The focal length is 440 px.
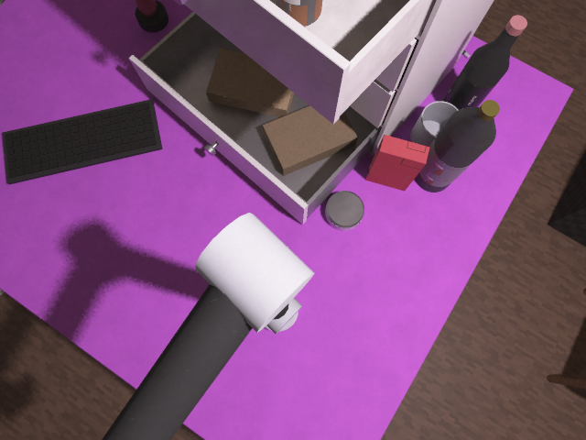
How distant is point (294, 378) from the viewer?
91.1 cm

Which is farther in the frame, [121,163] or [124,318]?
[121,163]

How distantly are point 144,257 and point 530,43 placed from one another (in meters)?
2.006

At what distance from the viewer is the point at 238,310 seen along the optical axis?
341mm

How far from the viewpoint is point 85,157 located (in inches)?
39.98

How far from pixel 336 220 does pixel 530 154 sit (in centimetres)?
49.5

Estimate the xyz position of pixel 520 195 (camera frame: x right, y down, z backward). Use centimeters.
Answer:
(96.3, -10.3, -186.2)

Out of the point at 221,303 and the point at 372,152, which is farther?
the point at 372,152

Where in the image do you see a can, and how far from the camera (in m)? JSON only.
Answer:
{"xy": [344, 210], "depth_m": 0.964}

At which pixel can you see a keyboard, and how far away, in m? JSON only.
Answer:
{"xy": [81, 141], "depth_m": 1.029}

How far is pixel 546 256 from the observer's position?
179.7 centimetres

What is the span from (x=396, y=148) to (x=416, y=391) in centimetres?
116.3

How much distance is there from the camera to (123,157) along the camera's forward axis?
1.025 meters

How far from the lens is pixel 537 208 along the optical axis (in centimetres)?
184.8

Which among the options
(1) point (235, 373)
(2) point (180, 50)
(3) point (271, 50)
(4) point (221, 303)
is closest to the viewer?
(4) point (221, 303)

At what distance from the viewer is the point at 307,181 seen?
1.007 m

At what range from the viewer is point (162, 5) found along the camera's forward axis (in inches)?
43.20

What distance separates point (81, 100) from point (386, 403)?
0.985 metres

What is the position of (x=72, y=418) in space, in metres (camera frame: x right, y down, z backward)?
(-0.824, 0.741, -1.646)

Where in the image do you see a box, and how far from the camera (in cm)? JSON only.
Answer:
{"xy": [307, 138], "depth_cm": 98.5}
